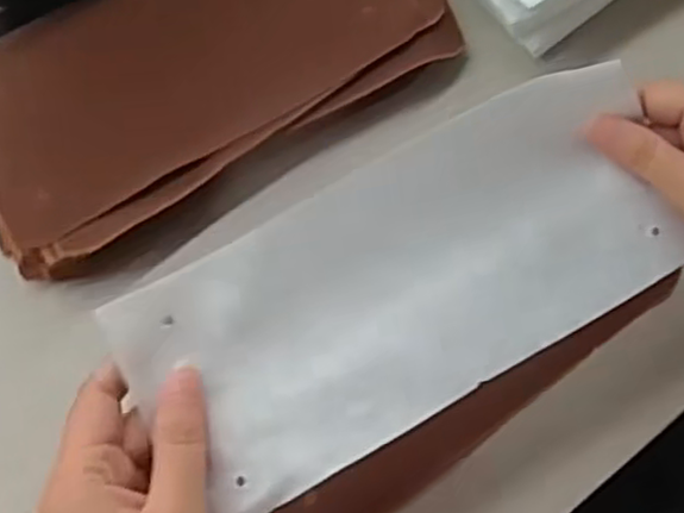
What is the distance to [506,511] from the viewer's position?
404 mm

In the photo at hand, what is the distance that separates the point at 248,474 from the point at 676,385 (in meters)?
0.222

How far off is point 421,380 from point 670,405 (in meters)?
0.151

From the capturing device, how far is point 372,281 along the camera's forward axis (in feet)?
1.197

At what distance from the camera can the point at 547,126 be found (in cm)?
35.5

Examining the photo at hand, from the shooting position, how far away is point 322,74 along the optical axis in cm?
46.1

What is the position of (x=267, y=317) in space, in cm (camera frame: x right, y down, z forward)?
(-3.1, 2.5, 36.6)

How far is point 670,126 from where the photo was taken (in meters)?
0.345

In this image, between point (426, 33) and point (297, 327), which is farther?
point (426, 33)

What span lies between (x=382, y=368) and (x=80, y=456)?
0.119 metres

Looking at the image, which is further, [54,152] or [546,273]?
[54,152]

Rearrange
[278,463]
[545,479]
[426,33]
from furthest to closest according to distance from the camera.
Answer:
[426,33] > [545,479] > [278,463]

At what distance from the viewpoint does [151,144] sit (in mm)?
469

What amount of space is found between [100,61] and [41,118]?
47 millimetres

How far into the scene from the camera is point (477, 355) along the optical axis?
0.349 m

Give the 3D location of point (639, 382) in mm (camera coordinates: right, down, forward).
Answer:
(157, 67, 416)

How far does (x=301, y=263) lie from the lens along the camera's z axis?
1.216 feet

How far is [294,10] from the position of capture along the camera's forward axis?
0.478m

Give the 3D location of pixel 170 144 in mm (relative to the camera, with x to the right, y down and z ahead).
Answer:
(-95, -64, 469)

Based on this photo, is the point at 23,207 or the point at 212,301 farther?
the point at 23,207

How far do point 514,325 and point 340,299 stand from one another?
0.254ft

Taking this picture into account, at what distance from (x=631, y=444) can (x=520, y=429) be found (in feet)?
0.188

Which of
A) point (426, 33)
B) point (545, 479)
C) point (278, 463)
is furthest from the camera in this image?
point (426, 33)
